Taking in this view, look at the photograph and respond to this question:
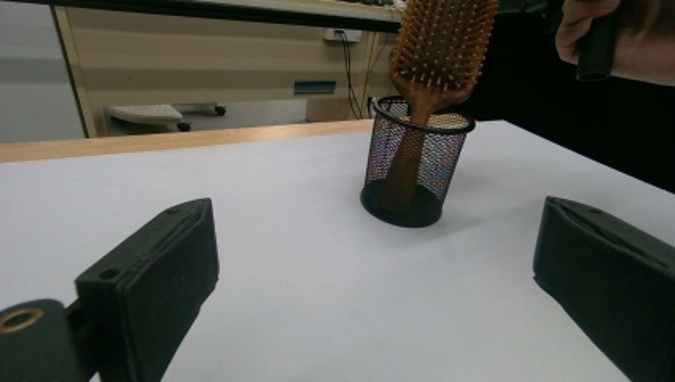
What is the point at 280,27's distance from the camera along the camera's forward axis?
4.467 ft

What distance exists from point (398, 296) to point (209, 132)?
1.181 feet

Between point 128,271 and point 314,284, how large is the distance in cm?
19.4

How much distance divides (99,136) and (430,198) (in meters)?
1.409

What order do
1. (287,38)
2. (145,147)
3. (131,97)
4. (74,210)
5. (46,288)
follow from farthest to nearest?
(287,38) > (131,97) > (145,147) > (74,210) > (46,288)

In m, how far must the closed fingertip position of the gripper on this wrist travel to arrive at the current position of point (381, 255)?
0.175

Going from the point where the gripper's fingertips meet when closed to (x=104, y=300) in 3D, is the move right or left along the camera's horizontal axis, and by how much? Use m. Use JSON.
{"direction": "left", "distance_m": 0.048}

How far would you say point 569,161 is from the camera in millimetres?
524

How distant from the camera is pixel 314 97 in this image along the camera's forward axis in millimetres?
1607

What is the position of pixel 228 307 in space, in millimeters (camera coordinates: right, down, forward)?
(-69, 74, 218)

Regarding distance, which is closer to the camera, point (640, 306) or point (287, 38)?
point (640, 306)

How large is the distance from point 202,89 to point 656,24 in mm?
1361

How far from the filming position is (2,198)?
0.280 m

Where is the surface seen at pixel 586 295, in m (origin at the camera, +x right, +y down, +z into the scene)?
(0.056, 0.023, 0.077)

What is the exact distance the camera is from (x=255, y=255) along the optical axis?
262 mm

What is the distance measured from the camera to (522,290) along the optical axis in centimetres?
26.7

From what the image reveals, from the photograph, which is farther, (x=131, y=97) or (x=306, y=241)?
(x=131, y=97)

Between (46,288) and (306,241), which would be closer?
(46,288)

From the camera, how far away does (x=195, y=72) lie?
4.274 feet

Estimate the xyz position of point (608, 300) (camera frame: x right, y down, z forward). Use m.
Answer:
(0.057, 0.023, 0.072)

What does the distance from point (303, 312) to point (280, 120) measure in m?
2.075

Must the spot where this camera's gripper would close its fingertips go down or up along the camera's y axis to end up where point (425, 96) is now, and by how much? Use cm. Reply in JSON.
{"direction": "up", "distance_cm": 9.4}

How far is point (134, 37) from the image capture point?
1.148 m

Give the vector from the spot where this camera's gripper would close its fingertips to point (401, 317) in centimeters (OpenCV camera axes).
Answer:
(3.3, 7.7, 11.6)

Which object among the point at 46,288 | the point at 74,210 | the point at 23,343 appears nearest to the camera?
the point at 23,343

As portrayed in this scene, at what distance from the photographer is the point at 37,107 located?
108.8 centimetres

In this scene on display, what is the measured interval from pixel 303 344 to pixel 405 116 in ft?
0.758
